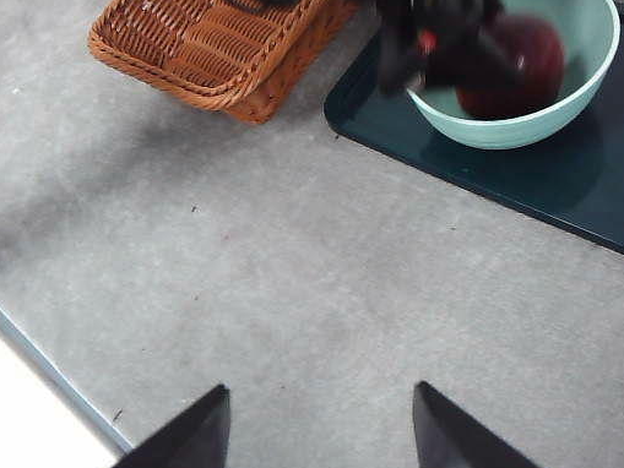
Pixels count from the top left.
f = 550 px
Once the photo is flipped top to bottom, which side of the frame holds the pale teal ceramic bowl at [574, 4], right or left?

Right.

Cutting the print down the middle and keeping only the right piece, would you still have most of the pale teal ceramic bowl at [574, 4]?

Yes.

